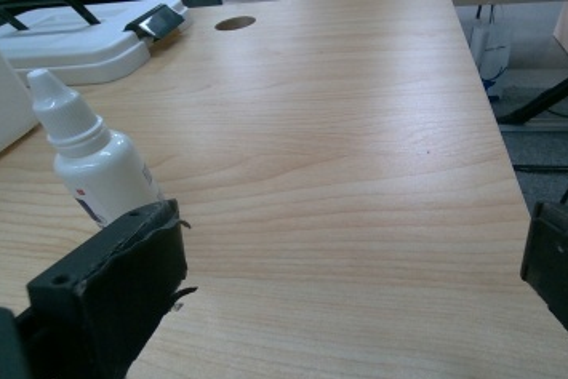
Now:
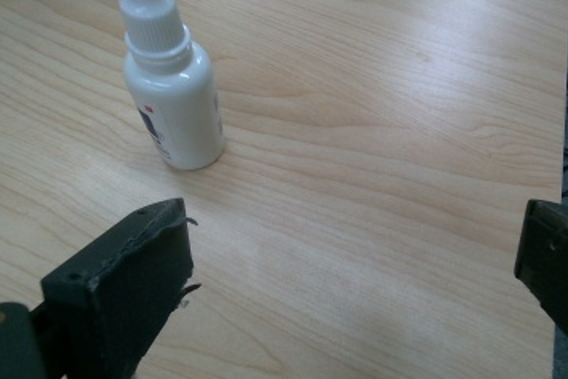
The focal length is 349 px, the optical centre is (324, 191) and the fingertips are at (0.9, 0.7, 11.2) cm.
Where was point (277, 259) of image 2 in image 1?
[237, 303]
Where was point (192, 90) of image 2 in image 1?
[115, 162]
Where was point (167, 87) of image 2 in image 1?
[91, 166]
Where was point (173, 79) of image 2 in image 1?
[95, 157]
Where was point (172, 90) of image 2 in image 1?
[96, 167]
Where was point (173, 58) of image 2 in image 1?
[88, 138]
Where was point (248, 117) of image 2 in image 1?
[195, 193]
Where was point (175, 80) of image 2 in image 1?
[97, 158]
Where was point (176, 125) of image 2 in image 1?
[111, 201]
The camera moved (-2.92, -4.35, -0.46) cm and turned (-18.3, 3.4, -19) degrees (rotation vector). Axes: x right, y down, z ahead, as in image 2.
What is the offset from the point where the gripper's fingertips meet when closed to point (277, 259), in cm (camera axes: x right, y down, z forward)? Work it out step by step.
Match in image 1: (237, 303)
Lens distortion: small
With the camera's turn undone = (237, 303) rotated by (18.3, -3.4, 19) degrees = (205, 154)
Shift in y = 154 - 259 = -105 px
Pixels from centre = 154 - 191 = -37 px
Depth = (focal length · move down - pixels from centre · move ahead) / shift = (349 · (-4.35) - (-37) · (-0.46)) / (-105) = (-1518.15 - 17.02) / (-105) = -1535.17 / (-105) = 14.6 cm
Right of the camera = (x - centre x) · depth / focal length = (277 - 324) · 14.6 / 349 = -2.0 cm
Down from the camera = (y - centre y) · depth / focal length = (259 - 191) · 14.6 / 349 = 2.8 cm
From the fingertips = (right, down, depth) - fingertips = (-2.0, 2.8, 14.6) - (0.9, 0.7, 11.2) = (-2.9, 2.1, 3.4) cm
Between the fingers? no
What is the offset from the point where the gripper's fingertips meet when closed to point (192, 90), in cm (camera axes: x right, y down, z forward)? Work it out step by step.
Match in image 1: (115, 162)
Lens distortion: small
With the camera's turn undone = (115, 162) rotated by (18.3, -3.4, 19) degrees = (103, -44)
Shift in y = -44 - 90 = -134 px
Pixels from centre = -44 - 191 = -235 px
Depth = (focal length · move down - pixels from centre · move ahead) / shift = (349 · (-4.35) - (-235) · (-0.46)) / (-134) = (-1518.15 - 108.1) / (-134) = -1626.25 / (-134) = 12.1 cm
Right of the camera = (x - centre x) · depth / focal length = (192 - 324) · 12.1 / 349 = -4.6 cm
Down from the camera = (y - centre y) · depth / focal length = (90 - 191) · 12.1 / 349 = -3.5 cm
From the fingertips = (right, down, depth) - fingertips = (-4.6, -3.5, 12.1) - (0.9, 0.7, 11.2) = (-5.5, -4.2, 0.9) cm
Between the fingers? no
